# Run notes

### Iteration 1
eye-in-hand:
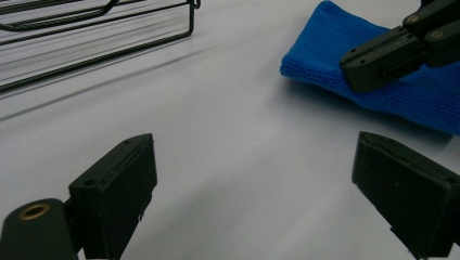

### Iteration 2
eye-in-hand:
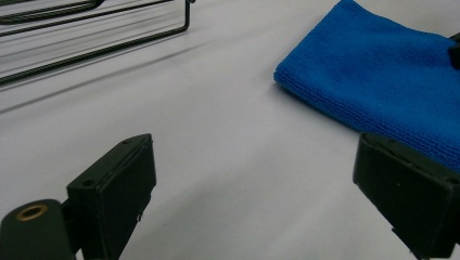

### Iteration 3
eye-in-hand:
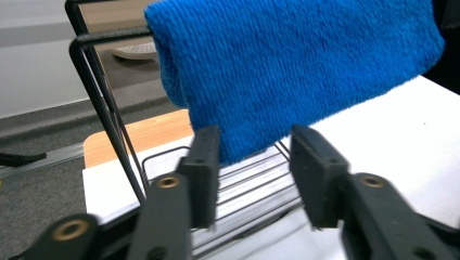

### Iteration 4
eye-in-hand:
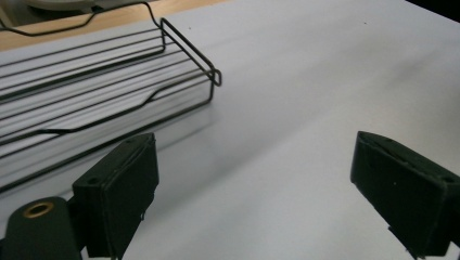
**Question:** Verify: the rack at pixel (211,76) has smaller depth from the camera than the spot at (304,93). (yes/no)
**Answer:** Yes

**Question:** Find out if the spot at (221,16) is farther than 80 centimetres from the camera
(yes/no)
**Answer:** No

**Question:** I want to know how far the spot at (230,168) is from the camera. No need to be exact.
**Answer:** The camera is 20 centimetres from the spot at (230,168).

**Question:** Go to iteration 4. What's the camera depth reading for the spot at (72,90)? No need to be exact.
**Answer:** The spot at (72,90) sits about 24 centimetres away.

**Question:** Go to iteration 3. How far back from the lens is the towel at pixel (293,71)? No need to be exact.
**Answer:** Its depth is about 13 centimetres.

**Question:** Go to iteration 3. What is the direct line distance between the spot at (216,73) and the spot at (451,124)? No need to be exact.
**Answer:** Roughly 59 centimetres.

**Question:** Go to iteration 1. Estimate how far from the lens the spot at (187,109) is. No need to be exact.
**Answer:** Depth: 17 centimetres.

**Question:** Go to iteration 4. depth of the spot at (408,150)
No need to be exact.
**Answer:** It's roughly 8 centimetres from the lens.

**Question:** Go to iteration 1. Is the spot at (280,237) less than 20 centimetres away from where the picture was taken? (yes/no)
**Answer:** Yes

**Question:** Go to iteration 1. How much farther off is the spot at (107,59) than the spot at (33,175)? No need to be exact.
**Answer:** I'd say 6 centimetres.

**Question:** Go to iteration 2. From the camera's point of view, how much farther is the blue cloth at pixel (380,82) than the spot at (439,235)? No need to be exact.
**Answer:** Around 13 centimetres deeper.

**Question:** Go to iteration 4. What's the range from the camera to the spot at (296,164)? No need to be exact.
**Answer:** Estimated at 21 centimetres.

